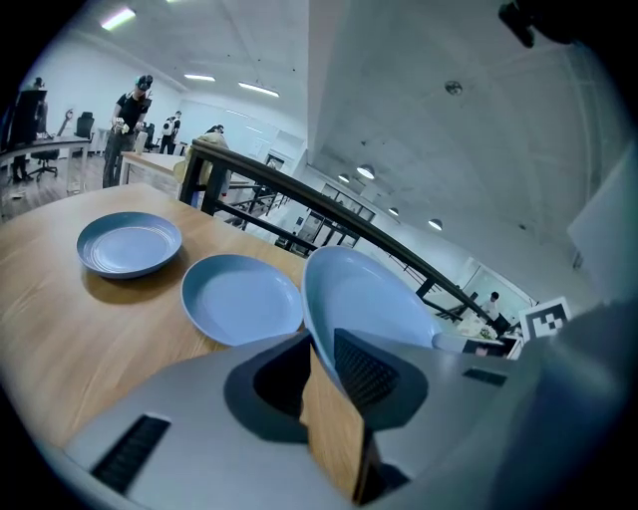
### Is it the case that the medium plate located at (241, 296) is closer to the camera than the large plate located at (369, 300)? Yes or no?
no

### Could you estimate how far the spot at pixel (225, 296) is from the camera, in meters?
0.269

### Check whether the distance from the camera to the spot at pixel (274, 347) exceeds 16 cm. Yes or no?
no

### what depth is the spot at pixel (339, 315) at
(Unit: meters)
0.162

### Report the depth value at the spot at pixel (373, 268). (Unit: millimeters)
240

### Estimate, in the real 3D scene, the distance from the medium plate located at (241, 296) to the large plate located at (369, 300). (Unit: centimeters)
25.3

